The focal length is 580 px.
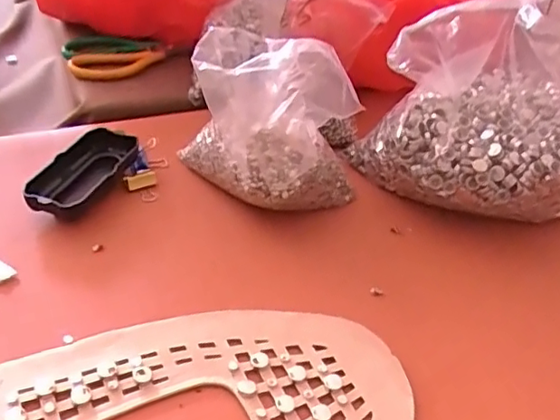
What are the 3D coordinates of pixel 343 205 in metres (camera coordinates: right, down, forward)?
(0.058, -0.004, 0.528)

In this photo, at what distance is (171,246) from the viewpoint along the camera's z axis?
50.6cm

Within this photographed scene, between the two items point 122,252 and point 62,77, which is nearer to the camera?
point 122,252

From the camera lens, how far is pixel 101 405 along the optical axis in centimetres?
34.8

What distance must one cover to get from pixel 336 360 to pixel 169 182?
0.25 metres

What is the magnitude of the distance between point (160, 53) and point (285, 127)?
13.34 inches

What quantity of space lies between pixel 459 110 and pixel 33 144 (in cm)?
40.8

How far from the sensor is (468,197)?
475mm

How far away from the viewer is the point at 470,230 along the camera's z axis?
1.683ft

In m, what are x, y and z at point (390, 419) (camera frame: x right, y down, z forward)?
(0.067, 0.128, 0.353)

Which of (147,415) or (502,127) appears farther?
(502,127)

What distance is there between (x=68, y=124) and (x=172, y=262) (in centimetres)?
23.7

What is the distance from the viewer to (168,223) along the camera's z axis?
0.52 m

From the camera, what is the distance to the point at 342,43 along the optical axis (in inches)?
22.79

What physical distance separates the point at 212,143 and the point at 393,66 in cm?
17.2

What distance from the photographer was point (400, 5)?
0.61m

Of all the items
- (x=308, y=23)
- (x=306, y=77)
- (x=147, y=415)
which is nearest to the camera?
(x=147, y=415)

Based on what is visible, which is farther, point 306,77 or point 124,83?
point 124,83

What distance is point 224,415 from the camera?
349 millimetres

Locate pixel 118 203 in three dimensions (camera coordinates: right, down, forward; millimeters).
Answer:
(-144, -6, 512)

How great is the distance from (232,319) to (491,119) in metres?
0.27

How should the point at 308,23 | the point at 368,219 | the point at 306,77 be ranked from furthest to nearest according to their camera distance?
the point at 308,23
the point at 368,219
the point at 306,77

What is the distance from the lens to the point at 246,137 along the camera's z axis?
470mm
